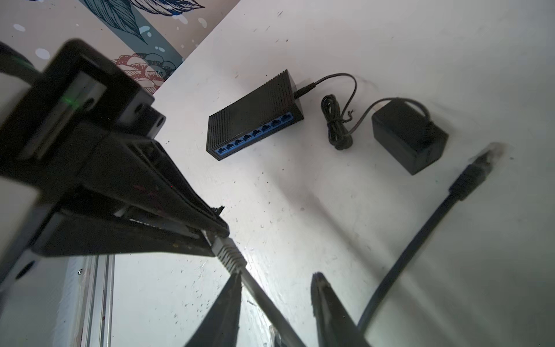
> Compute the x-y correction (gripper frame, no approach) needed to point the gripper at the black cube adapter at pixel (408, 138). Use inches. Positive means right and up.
(+3.9, +1.7)
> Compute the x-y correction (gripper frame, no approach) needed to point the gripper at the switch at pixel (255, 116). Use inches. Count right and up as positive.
(-0.9, +1.2)
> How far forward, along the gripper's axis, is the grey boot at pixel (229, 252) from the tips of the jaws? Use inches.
0.8
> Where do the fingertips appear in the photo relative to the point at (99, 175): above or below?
below
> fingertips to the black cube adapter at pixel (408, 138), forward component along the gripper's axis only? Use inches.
3.0
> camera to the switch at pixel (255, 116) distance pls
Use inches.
10.0
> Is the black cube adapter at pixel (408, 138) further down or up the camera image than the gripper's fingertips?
up
